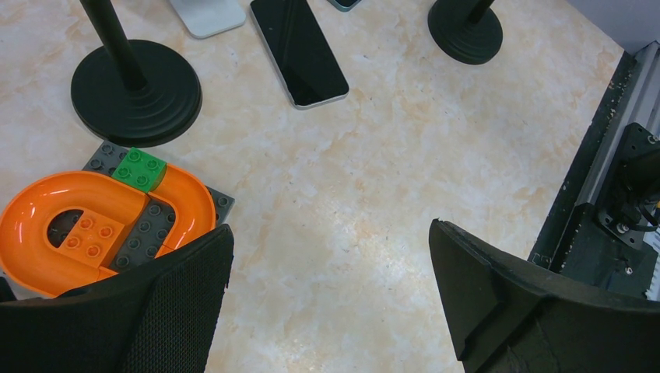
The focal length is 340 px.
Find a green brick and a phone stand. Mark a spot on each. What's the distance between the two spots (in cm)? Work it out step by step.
Green brick: pixel (141, 169), depth ≈ 28.3 cm
Phone stand: pixel (136, 88), depth ≈ 31.0 cm
Gap across the image ≈ 7.9 cm
Depth gap = 31.0 - 28.3 = 2.7 cm
Distance = √(gap across the image² + depth gap²) = √(7.9² + 2.7²) = 8.3 cm
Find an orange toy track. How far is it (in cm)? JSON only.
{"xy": [49, 268], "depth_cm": 24.7}
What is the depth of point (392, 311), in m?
0.332
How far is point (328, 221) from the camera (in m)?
0.343
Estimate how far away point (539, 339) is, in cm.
7.3
